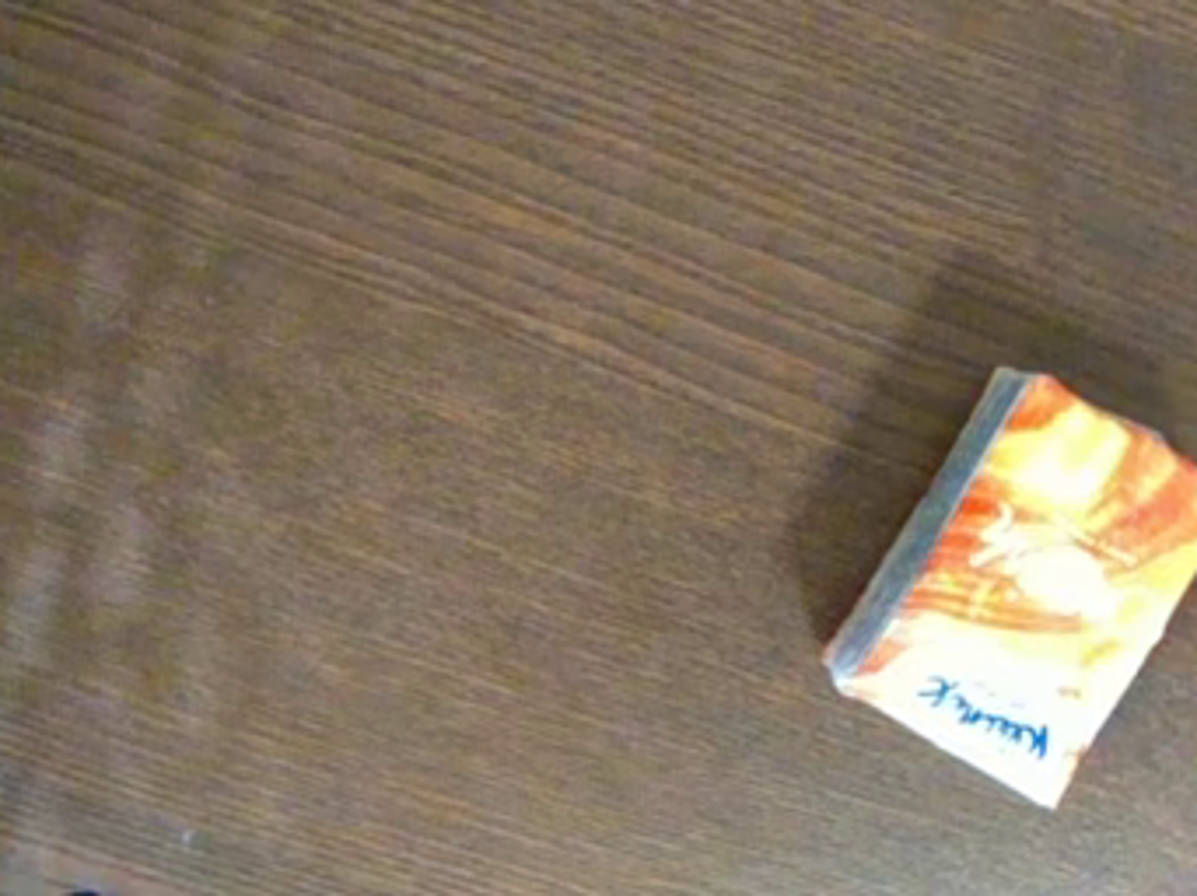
How wide is the small orange box at <1041, 582> from the gripper's point of view? Measure in mm. Leave out the unit.
53

